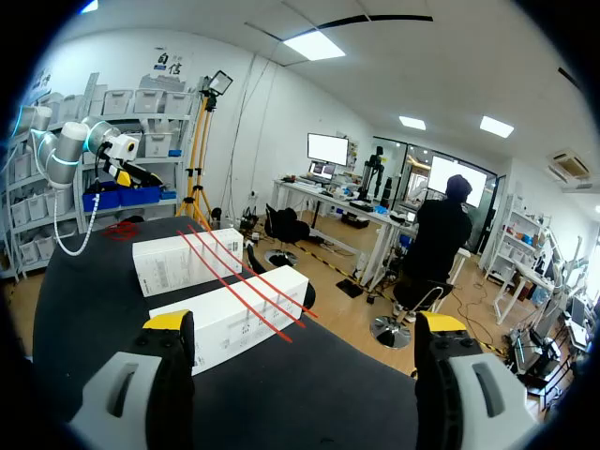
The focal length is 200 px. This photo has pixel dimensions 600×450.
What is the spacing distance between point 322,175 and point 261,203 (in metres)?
1.231

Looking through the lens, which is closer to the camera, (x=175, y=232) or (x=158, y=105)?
(x=175, y=232)

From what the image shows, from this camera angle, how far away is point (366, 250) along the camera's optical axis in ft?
9.606

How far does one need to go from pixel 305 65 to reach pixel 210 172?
219.8 cm

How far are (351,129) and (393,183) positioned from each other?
77.28 inches

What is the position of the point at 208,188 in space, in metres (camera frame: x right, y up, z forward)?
(-1.301, 0.549, 2.410)

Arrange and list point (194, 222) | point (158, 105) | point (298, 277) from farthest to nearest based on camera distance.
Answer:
point (158, 105) > point (194, 222) > point (298, 277)

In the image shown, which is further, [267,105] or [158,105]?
[267,105]

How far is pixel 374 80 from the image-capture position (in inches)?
91.21

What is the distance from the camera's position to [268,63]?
2.199 metres

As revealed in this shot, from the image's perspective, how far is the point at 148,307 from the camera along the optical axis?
0.992 feet

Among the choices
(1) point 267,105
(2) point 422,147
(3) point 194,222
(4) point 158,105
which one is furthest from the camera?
(2) point 422,147

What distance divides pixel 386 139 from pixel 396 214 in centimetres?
471.9

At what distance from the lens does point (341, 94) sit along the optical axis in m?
3.327

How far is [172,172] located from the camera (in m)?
1.895

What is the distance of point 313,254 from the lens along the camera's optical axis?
244.7 cm

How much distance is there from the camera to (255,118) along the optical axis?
2.534 metres

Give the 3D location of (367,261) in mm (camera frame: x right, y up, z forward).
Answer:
(658, -335, 2010)

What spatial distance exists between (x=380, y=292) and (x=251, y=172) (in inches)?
96.05

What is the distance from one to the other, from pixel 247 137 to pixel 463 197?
8.919ft

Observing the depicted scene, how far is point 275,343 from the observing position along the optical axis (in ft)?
1.061

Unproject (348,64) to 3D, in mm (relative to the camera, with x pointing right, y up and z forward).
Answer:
(615, 2344, 2023)

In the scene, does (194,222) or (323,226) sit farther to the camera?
(323,226)
